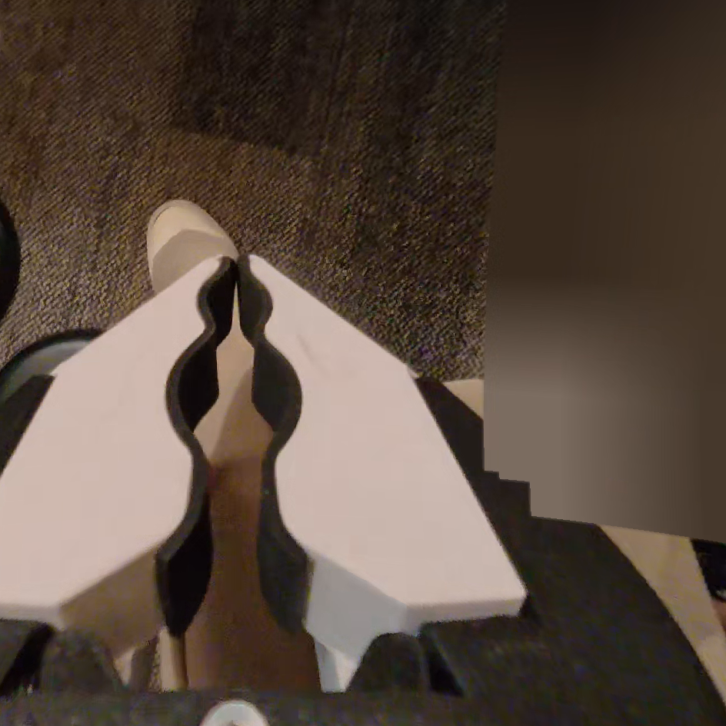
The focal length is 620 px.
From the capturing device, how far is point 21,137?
0.659 meters

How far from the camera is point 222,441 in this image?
0.220 metres

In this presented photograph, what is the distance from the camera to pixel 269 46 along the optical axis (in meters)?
0.704

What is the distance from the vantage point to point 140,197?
2.236 feet

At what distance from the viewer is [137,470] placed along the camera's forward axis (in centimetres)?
7.6

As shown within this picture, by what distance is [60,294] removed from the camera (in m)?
0.667

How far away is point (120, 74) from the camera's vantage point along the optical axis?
2.222 ft

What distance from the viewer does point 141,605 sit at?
6.7cm

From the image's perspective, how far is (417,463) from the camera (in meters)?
0.085
